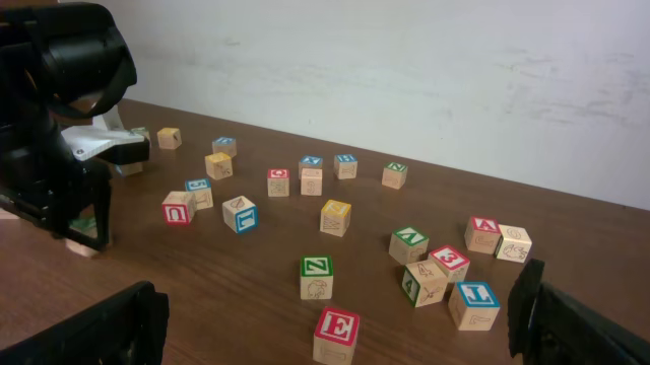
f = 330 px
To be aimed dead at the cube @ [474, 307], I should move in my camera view down.
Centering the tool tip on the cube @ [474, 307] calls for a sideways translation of 0.131 metres right.
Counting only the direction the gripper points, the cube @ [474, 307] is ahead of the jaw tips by 0.141 metres.
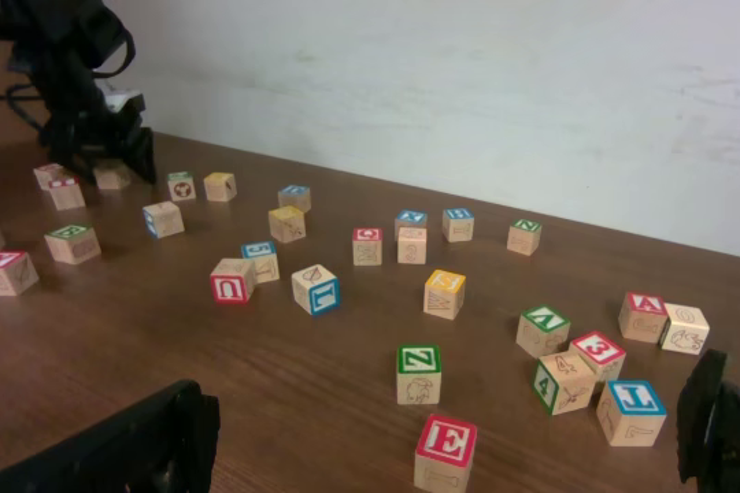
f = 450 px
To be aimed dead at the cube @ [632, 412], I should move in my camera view down.
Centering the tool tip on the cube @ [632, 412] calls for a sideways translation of 0.131 metres right.
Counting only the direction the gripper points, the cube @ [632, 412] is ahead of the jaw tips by 0.142 metres.
